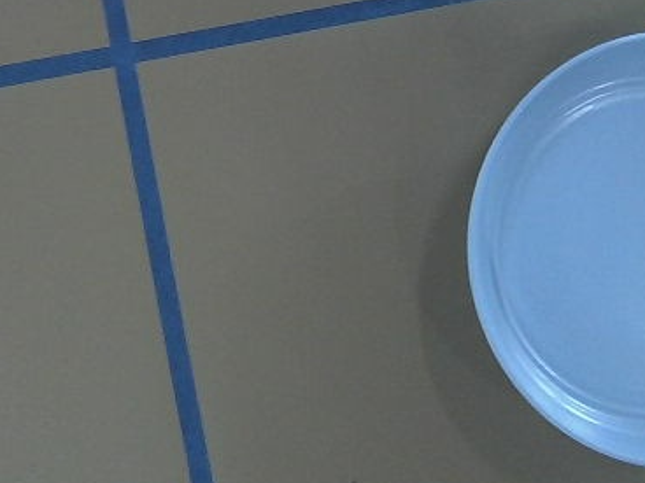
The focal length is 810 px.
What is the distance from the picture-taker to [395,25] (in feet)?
1.29

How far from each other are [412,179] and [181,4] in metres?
0.14

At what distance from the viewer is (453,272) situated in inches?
15.73

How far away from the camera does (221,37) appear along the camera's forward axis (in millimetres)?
376

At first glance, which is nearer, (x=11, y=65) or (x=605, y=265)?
(x=11, y=65)

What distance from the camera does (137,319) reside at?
14.60 inches

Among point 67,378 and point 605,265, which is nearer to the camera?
point 67,378

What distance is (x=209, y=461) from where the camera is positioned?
378 millimetres

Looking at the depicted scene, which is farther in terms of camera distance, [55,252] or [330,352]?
[330,352]

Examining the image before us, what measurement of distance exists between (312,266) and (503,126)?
0.375 feet

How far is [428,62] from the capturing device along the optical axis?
395 millimetres

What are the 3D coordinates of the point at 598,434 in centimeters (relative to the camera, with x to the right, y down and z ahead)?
(12.8, 9.0, 39.5)

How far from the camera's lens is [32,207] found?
36.1cm

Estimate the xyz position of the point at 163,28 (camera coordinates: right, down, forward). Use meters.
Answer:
(-0.074, -0.100, 0.371)

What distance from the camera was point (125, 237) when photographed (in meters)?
0.37

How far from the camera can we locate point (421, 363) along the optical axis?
0.40 m

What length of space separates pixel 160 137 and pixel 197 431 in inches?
5.36

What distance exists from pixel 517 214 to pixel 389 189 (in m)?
0.06

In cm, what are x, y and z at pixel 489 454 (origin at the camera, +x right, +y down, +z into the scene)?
(8.0, 10.1, 40.4)

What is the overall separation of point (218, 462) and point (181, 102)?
167mm

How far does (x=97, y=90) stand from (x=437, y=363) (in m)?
0.21
